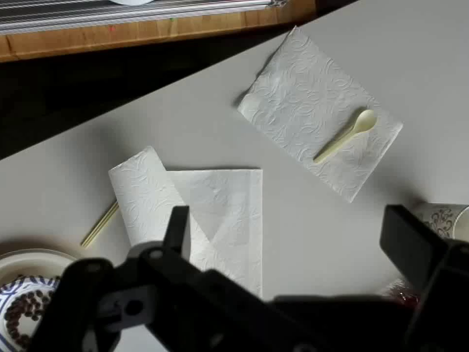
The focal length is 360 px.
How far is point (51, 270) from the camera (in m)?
0.545
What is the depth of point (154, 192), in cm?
52.7
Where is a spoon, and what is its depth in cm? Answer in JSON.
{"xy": [347, 136], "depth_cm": 64.5}
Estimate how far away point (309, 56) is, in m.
0.621
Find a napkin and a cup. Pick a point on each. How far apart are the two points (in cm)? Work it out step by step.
Napkin: at (312, 105), depth ~ 62.9 cm
Cup: at (461, 222), depth ~ 63.4 cm
Gap across the image ~ 33.5 cm
Depth gap = 63.4 - 62.9 = 0.5 cm
Straight-line distance = sqrt(gap across the image**2 + depth gap**2) = sqrt(33.5**2 + 0.5**2) = 33.5 cm
